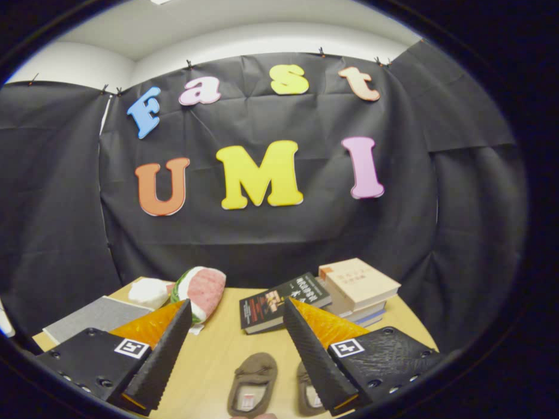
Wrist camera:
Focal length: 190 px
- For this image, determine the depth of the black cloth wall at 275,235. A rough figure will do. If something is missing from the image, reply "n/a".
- approx. 81 cm
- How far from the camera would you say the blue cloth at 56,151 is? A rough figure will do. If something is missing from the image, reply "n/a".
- n/a
